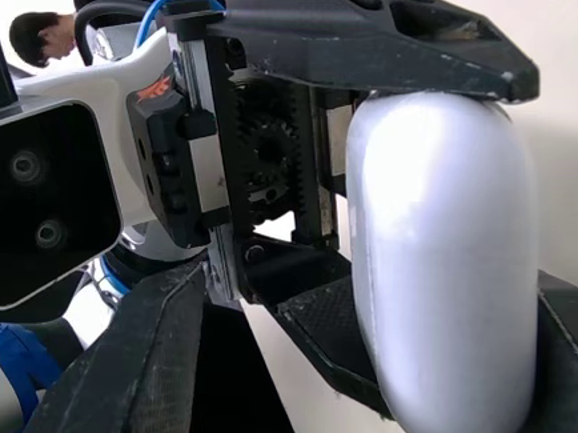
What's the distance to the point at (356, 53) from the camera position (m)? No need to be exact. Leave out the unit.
0.07
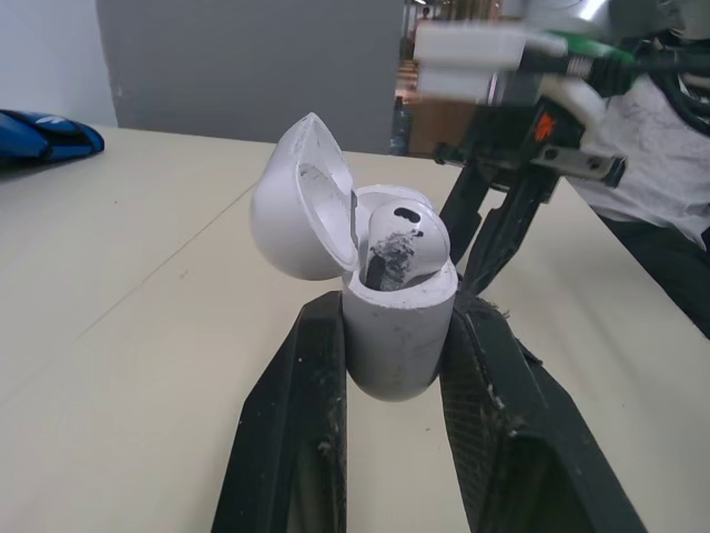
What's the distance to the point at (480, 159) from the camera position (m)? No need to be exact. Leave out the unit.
0.21
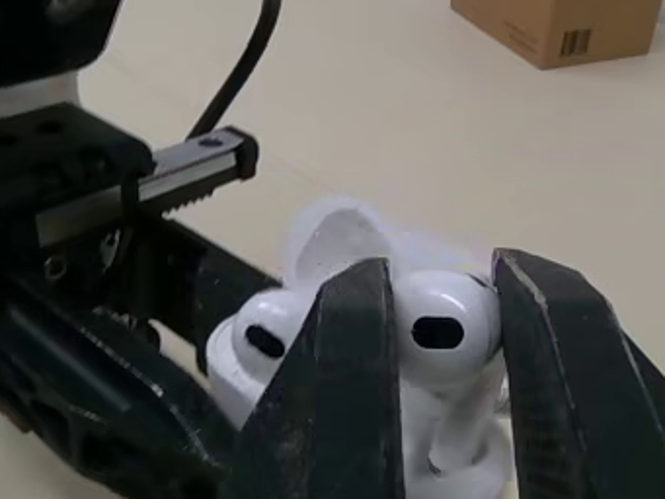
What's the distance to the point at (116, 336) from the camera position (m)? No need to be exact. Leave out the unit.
0.13
